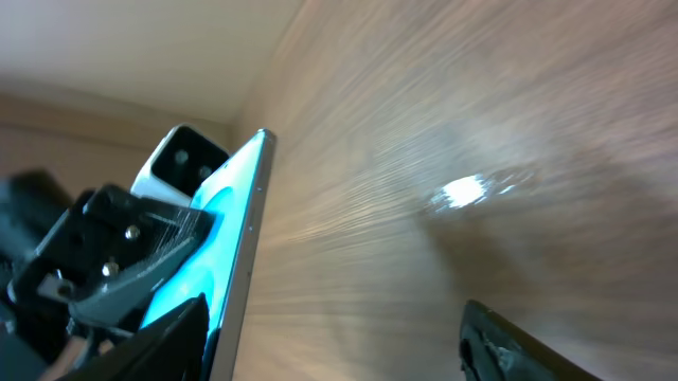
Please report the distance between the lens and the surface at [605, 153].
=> Roughly 15.7 centimeters from the viewpoint.
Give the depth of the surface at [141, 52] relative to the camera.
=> 65.0 centimeters from the camera.
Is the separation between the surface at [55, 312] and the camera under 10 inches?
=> yes
